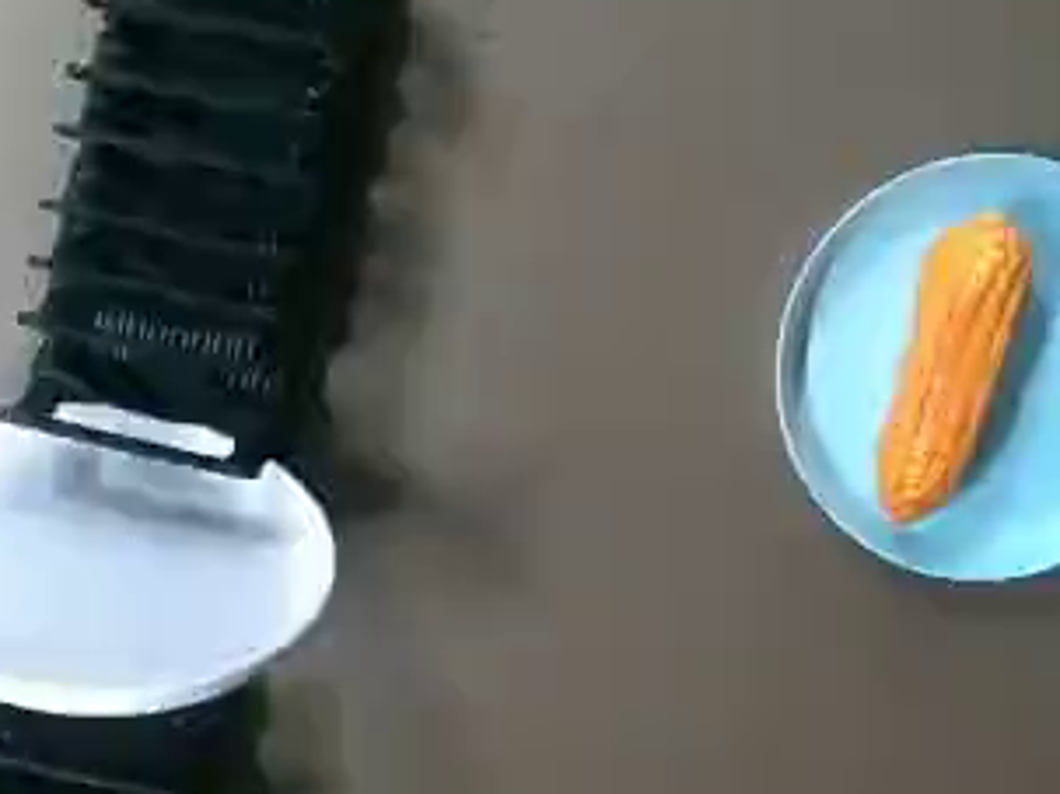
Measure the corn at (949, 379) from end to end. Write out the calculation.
True span ≈ 13.1 cm
Opposite edges: (915, 520), (991, 214)
Apparent span = √((991 − 915)² + (520 − 214)²) = 315 px
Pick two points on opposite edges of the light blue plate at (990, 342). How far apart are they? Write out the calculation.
True span ≈ 18.4 cm
Opposite edges: (990, 155), (990, 578)
Apparent span = 578 − 155 = 423 px
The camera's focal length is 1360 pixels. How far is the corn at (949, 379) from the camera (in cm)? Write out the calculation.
Distance from the camera = focal length × true span ÷ apparent span = 1360 × 13.1 ÷ 315 = 56.6 cm
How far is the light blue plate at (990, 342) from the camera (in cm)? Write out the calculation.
Distance from the camera = focal length × true span ÷ apparent span = 1360 × 18.4 ÷ 423 = 59.2 cm
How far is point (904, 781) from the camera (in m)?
0.622
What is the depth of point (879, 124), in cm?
58.8
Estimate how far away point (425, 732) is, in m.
0.622
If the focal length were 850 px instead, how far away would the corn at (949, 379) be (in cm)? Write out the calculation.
Distance from the camera = focal length × true span ÷ apparent span = 850 × 13.1 ÷ 315 = 35.3 cm
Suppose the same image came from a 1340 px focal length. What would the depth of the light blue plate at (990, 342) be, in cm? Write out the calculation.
Distance from the camera = focal length × true span ÷ apparent span = 1340 × 18.4 ÷ 423 = 58.3 cm
